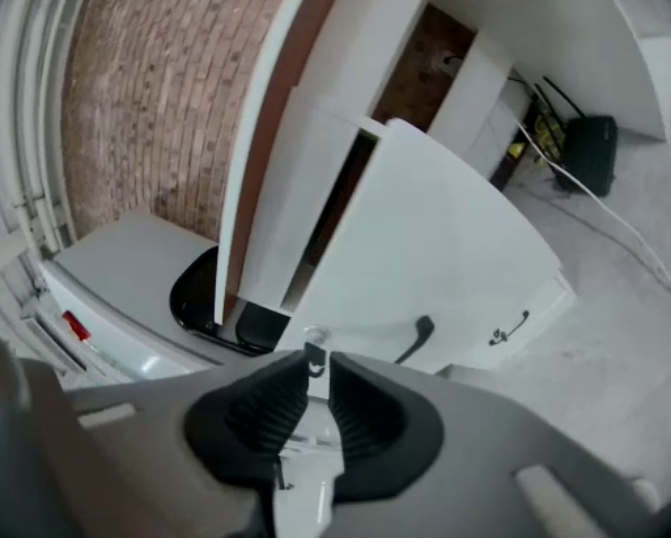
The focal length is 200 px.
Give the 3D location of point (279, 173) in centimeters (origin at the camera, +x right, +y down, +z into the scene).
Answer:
(-6.3, -10.8, 20.4)

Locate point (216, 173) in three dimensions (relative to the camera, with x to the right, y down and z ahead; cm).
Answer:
(-50.0, -40.1, 69.9)

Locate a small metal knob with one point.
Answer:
(315, 338)

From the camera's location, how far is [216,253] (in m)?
0.705

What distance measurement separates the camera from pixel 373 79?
148mm

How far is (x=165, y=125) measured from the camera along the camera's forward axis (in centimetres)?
55.3

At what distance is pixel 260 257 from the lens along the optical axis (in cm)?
27.7

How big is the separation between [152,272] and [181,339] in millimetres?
293

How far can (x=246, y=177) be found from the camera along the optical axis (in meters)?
0.159

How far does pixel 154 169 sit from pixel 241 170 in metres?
1.007

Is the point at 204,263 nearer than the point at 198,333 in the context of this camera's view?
No

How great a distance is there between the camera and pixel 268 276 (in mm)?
301

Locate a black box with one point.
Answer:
[587,151]

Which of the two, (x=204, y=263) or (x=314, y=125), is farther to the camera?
(x=204, y=263)

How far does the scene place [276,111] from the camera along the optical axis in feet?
0.487

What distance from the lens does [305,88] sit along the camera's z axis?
5.97 inches

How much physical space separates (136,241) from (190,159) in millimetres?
418

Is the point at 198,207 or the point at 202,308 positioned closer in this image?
the point at 202,308

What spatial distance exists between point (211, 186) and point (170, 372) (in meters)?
0.743
